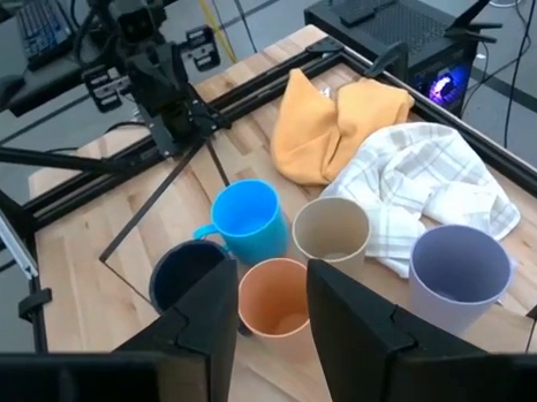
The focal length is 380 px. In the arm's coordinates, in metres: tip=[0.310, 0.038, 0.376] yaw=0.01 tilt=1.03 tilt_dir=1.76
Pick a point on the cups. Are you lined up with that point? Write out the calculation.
Cups: pixel (269, 302)
Going straight down, the gripper lands: below the picture
Offset right in the picture ≈ -0.061 m
Offset up in the picture ≈ 0.113 m
Picture right, in the arm's axes = (cos(yaw), sin(yaw)) = (cos(0.01), sin(0.01)) = (1.000, 0.010)
Picture up, in the arm's axes = (-sin(yaw), cos(yaw)) = (-0.010, 1.000)
Move = offset right × picture right + offset up × picture up = -0.061 × (1.000, 0.010) + 0.113 × (-0.010, 1.000) = (-0.062, 0.112) m
Target = tip + move = (0.310, 0.038) + (-0.062, 0.112) = (0.248, 0.150) m
Distance to move = √((-0.062)² + 0.112²) = 0.128 m
Lined up (within 0.02 m)? 0.128 ≥ 0.02, so no
